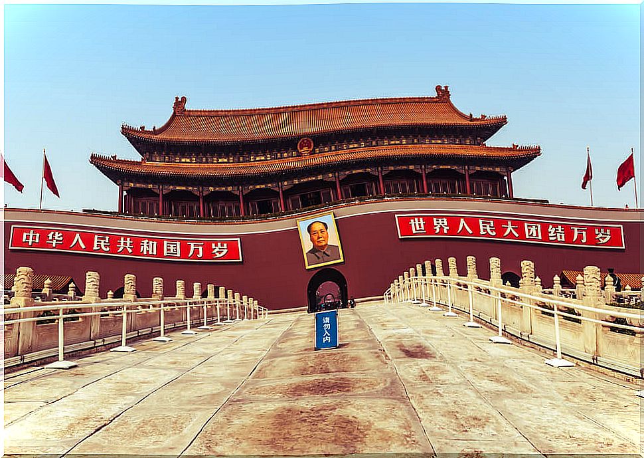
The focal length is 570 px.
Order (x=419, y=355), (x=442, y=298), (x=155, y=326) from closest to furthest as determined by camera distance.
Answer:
(x=419, y=355), (x=155, y=326), (x=442, y=298)

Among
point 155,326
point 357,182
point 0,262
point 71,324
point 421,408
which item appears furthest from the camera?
point 357,182

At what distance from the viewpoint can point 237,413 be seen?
5.69m

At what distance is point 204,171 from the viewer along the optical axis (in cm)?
3684

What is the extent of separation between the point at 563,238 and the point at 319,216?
13.8 m

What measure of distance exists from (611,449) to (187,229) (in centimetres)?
3089

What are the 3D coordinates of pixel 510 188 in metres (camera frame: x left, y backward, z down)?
(-12.43, -37.59, -2.67)

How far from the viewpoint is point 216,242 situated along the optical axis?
33.3 metres

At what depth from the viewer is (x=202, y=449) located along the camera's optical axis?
459 centimetres

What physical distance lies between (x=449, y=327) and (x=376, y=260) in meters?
19.4

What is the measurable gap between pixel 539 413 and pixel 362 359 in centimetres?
317

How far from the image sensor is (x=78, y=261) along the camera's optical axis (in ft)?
103

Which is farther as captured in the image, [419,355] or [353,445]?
[419,355]

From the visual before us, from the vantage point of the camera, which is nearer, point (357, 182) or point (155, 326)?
point (155, 326)

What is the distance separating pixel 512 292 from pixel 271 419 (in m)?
6.19

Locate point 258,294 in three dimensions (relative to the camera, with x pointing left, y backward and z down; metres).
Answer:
(3.60, -32.44, 3.73)

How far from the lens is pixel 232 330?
617 inches

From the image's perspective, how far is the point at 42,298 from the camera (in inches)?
701

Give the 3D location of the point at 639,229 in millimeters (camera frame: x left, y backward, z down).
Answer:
(-18017, -32469, 0)

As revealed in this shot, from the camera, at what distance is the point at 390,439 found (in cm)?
464

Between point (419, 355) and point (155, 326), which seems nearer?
point (419, 355)

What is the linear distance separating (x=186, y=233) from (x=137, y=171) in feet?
20.2

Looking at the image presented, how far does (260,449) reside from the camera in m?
4.54
